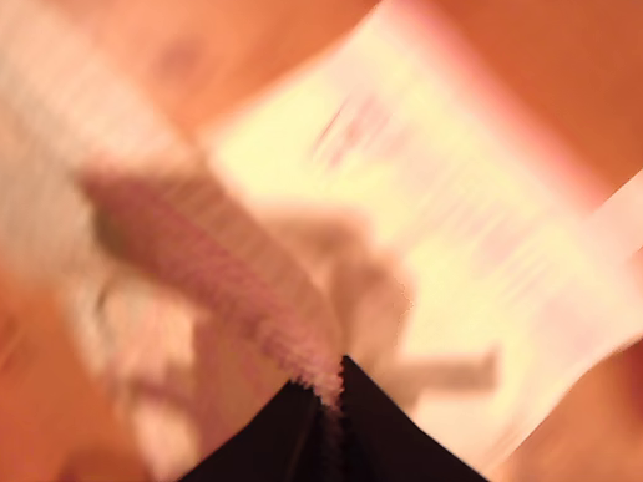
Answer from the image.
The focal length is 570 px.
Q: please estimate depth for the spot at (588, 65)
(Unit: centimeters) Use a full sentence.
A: The estimated depth of the spot at (588, 65) from the camera is 30.5 cm.
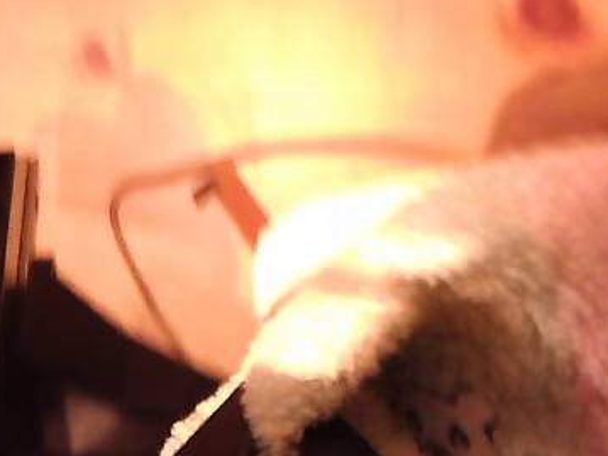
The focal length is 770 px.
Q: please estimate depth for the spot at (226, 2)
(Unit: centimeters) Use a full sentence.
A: The estimated depth of the spot at (226, 2) from the camera is 22.3 cm.
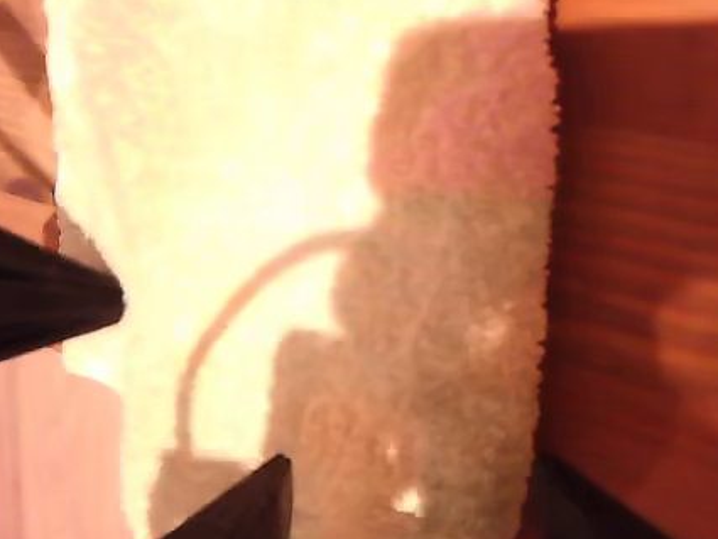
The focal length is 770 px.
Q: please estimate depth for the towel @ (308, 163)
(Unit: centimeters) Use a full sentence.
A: The estimated depth of the towel @ (308, 163) from the camera is 15.5 cm.
